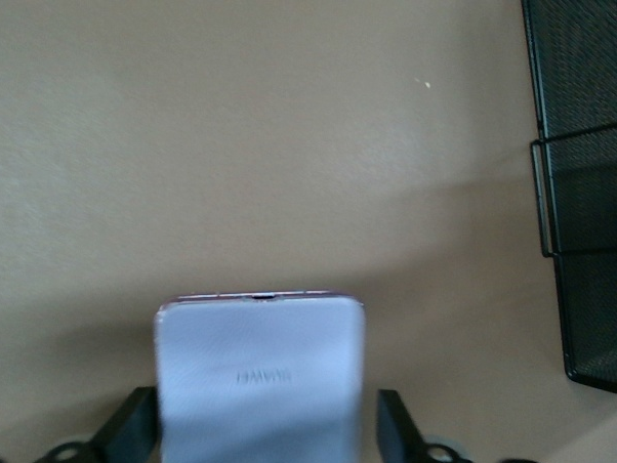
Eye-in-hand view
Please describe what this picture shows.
A pale phone is positioned between two black gripper fingers above a plain beige surface, with part of a black mesh object visible at the right edge.

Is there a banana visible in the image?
No, there is not.

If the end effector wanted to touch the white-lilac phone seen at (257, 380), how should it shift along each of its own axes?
0.2 cm left; 1.9 cm up; 2.4 cm back.

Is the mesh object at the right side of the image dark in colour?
Yes, the mesh object is black.

